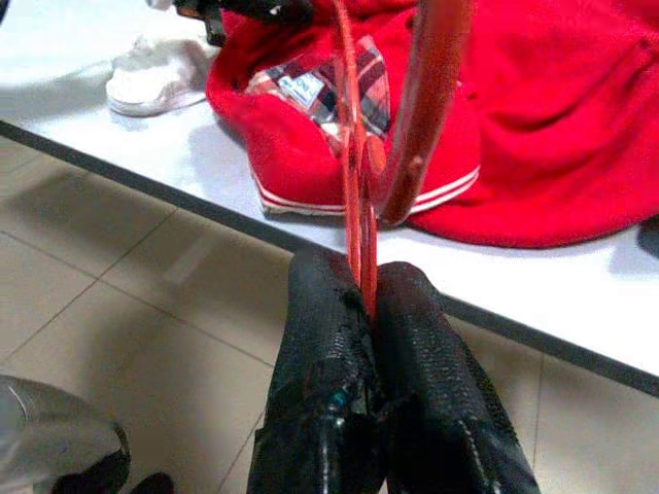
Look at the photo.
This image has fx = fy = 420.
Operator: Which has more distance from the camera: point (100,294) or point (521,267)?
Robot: Point (100,294) is further away.
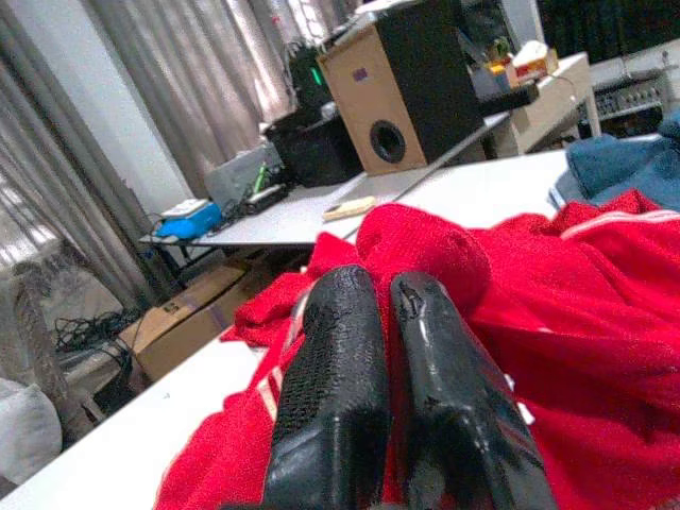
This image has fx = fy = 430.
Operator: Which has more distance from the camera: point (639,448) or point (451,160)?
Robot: Point (451,160) is further away.
